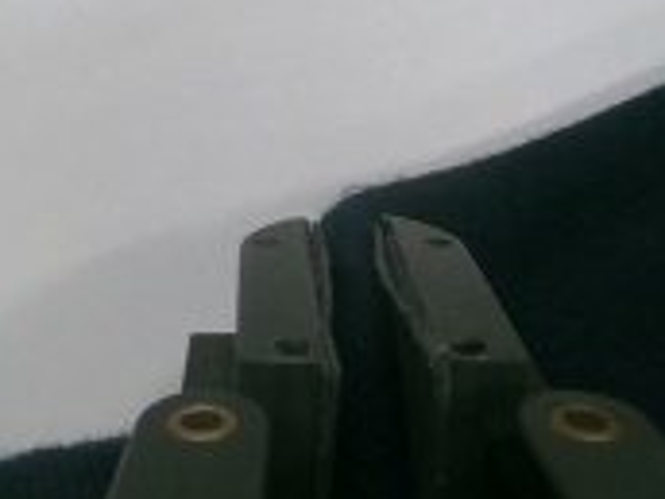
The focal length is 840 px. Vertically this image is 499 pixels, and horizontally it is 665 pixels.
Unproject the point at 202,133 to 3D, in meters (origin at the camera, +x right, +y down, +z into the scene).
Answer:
(-0.021, -0.019, 0.136)

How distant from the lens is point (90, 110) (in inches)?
5.32

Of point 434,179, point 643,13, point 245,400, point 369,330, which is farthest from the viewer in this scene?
point 643,13

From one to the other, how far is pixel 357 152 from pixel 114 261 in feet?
0.141

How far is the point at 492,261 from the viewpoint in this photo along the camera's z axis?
10.4 centimetres

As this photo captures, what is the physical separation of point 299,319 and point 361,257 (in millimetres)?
19

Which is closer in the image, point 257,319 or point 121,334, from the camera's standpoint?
point 257,319

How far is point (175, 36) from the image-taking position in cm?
14.5

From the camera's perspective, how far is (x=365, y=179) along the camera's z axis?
13.5 cm

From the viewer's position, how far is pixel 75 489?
3.31 inches

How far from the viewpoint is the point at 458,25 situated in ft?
0.507

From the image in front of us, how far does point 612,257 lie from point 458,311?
34 mm

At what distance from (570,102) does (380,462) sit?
8.7 cm

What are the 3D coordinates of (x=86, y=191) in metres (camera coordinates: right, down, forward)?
(-0.038, -0.009, 0.127)

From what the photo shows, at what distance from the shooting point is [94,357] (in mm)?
115

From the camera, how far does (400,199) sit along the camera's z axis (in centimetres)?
11.0

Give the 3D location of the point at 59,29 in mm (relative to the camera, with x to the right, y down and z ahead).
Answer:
(-48, -39, 143)

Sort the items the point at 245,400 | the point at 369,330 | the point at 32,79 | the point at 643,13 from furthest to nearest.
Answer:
the point at 643,13
the point at 32,79
the point at 369,330
the point at 245,400

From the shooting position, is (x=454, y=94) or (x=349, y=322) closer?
(x=349, y=322)

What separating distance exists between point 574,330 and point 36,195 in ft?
0.262

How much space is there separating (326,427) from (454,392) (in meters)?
0.012

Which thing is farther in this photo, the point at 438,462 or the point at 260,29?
the point at 260,29

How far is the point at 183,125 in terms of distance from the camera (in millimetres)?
136
